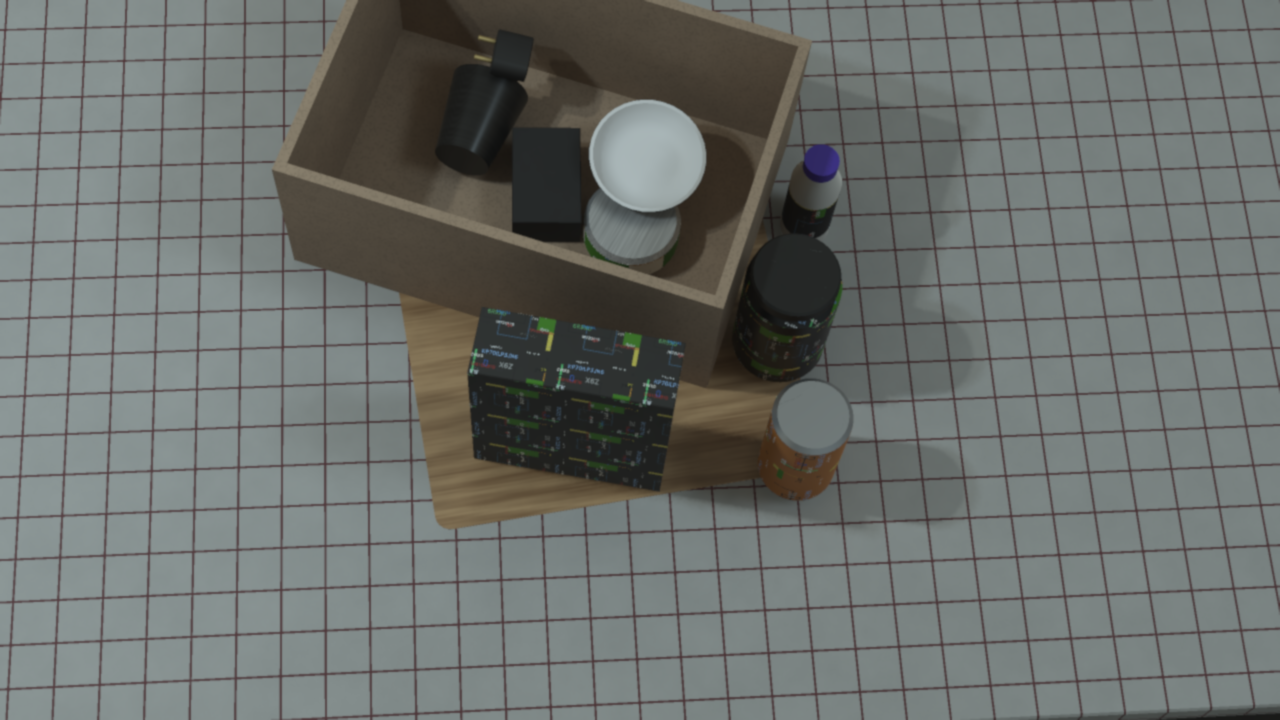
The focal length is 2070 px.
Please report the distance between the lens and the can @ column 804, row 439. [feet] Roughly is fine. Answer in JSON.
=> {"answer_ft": 5}
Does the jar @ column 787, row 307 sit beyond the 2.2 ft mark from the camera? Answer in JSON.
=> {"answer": true}
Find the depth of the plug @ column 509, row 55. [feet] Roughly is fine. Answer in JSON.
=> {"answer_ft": 6}
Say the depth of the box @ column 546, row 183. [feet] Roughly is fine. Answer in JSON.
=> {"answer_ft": 6}
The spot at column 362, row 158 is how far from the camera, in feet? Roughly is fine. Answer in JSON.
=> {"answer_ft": 6}
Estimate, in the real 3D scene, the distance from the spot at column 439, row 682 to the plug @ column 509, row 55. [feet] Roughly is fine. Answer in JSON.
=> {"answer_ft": 2}
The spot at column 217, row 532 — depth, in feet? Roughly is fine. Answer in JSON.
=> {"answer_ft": 6}
